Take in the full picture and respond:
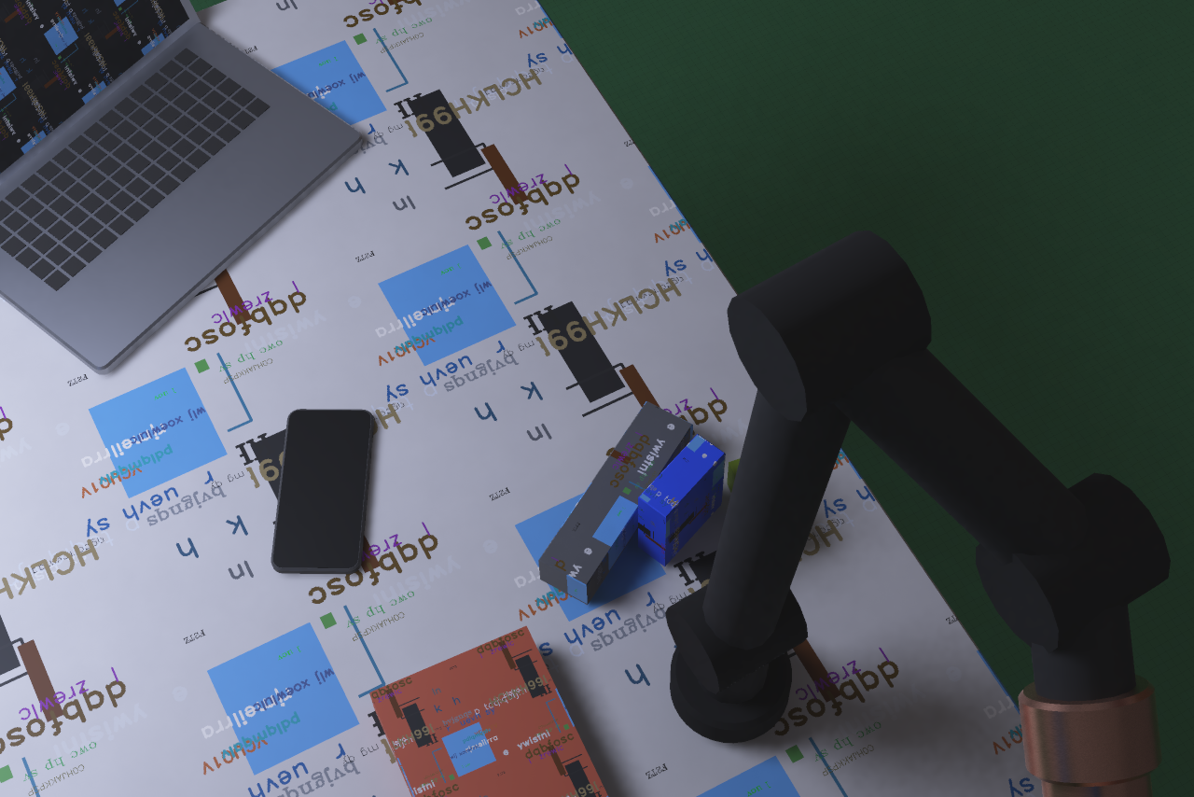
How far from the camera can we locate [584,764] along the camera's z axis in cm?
144.2

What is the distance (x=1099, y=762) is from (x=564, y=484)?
64.5 centimetres

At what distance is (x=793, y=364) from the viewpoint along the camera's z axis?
0.945 metres

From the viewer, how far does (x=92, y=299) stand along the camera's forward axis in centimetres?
168.4

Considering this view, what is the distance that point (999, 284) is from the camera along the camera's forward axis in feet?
8.935

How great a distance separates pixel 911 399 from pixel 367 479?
2.331 ft

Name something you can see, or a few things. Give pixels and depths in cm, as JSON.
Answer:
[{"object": "laptop", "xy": [139, 164], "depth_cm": 175.7}]

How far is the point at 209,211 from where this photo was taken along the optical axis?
68.11 inches

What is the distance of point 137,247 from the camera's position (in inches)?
67.38

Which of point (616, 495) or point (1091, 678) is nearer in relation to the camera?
point (1091, 678)

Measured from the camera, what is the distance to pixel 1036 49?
2.938 meters

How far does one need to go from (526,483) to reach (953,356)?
1205 mm

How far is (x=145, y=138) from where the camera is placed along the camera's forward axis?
69.76 inches

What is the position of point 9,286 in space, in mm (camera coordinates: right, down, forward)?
(-511, -98, 1693)

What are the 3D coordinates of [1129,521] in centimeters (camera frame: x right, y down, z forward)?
(28.3, 6.5, 103.6)

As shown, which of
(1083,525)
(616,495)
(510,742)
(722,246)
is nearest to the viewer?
(1083,525)

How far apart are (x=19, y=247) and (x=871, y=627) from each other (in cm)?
81.0

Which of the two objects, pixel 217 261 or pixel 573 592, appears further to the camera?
pixel 217 261
